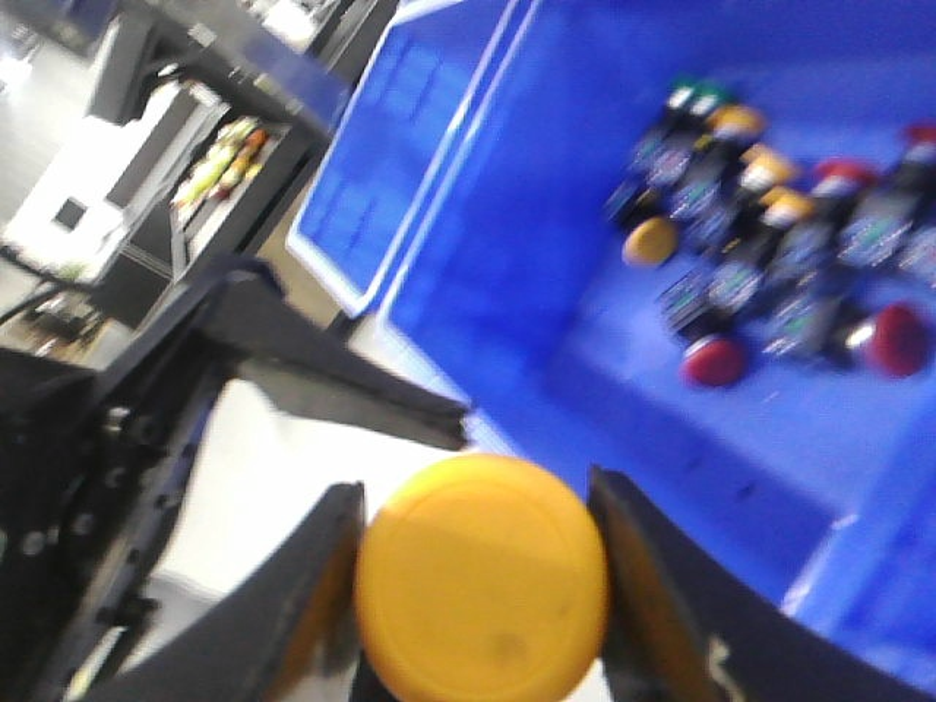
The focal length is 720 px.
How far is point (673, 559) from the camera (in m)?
0.086
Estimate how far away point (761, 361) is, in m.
0.451
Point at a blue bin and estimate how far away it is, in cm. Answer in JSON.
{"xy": [797, 471], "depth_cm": 40.2}
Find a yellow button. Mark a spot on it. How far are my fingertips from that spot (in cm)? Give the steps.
Where the fingertips would meet: at (482, 531), depth: about 11.7 cm
Yellow button: at (483, 584), depth: about 9.9 cm
Ahead = object depth - fingertip depth = 9.9 - 11.7 = -1.8 cm
Right of the fingertips: about 0.0 cm
Down from the fingertips: about 0.2 cm
Total distance = sqrt(ahead^2 + right^2 + down^2) = sqrt((-1.8)^2 + 0.0^2 + 0.2^2) = 1.8 cm
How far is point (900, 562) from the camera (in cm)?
20.4
